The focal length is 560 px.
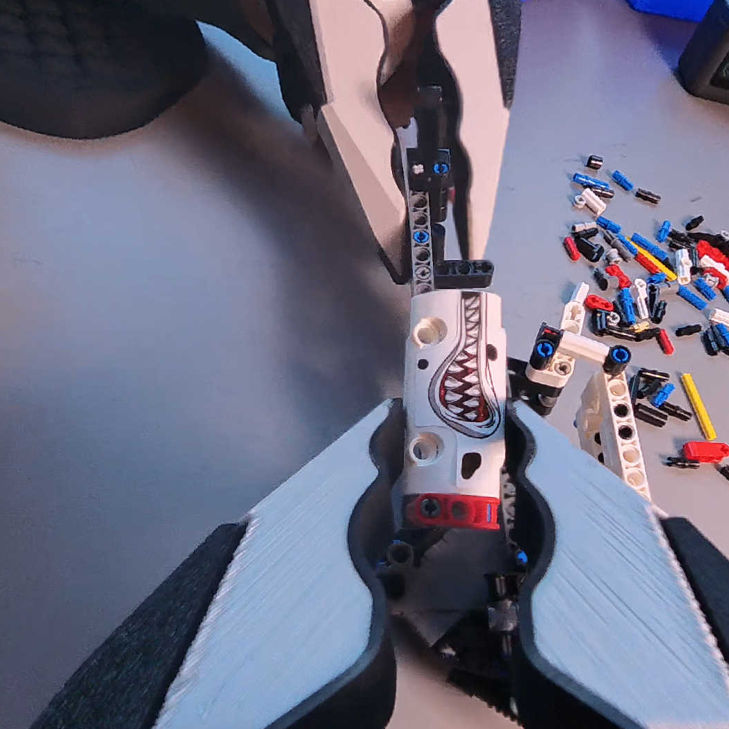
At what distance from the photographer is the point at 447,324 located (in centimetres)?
15.2

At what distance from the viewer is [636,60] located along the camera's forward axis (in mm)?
477

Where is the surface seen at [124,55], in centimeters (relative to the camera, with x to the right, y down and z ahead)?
(-10.9, -14.3, 32.8)

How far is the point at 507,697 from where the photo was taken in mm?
148

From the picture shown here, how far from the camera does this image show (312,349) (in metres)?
0.261

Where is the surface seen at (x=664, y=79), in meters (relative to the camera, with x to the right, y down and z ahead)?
(0.250, -0.226, 0.467)

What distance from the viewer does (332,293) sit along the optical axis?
0.282 metres

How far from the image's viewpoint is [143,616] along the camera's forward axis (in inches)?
3.08

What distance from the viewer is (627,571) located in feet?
0.244

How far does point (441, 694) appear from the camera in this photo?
17.8 centimetres

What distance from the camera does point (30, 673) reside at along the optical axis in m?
0.175

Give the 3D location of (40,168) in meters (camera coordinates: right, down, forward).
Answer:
(-0.138, -0.081, 0.301)
